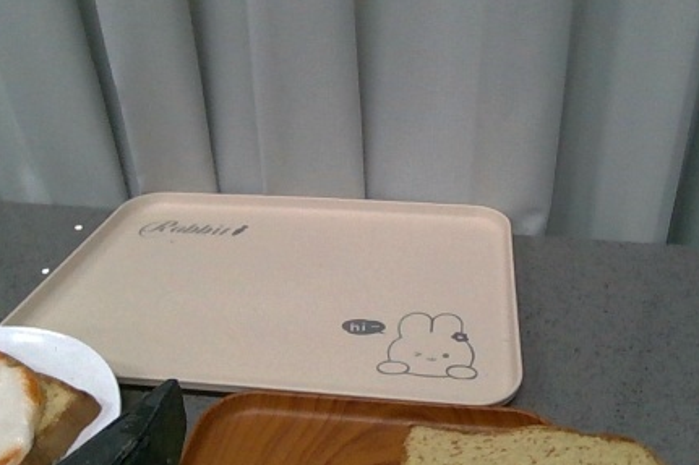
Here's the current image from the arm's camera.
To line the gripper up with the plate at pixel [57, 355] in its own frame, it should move 9 in left and 8 in down.
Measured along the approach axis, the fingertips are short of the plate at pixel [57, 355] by 10 in.
